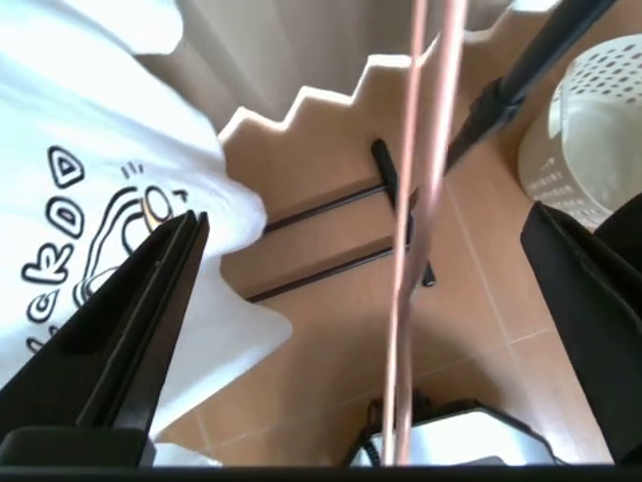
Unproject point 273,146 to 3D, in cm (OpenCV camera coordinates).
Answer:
(-12.7, -25.8, 118.8)

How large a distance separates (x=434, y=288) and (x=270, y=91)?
63.5 cm

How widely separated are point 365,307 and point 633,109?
820 mm

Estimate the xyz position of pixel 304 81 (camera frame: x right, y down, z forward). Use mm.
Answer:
(-42, -413, 1123)

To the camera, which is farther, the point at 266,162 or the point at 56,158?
the point at 266,162

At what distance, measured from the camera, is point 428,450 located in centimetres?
85.9

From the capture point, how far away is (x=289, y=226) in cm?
117.0

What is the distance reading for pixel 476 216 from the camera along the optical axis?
1.13 m

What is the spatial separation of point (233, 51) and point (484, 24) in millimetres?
676

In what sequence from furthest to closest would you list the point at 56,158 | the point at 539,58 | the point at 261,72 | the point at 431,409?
the point at 431,409
the point at 261,72
the point at 56,158
the point at 539,58

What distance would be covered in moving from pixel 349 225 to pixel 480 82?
51.9cm

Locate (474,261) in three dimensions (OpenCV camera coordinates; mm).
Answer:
(399, 52, 1127)

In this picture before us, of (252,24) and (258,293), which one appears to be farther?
(258,293)

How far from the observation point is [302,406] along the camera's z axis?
1132mm

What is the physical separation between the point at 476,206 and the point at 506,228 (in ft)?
0.31

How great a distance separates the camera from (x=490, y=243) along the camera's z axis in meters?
1.13

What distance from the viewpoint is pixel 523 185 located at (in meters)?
1.10

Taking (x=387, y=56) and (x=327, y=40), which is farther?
(x=387, y=56)

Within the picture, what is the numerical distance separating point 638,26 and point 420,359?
1051 mm

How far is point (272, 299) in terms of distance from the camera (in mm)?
1162

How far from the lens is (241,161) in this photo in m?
1.19

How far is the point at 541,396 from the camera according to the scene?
108.6cm

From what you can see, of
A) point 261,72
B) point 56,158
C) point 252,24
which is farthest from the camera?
point 261,72
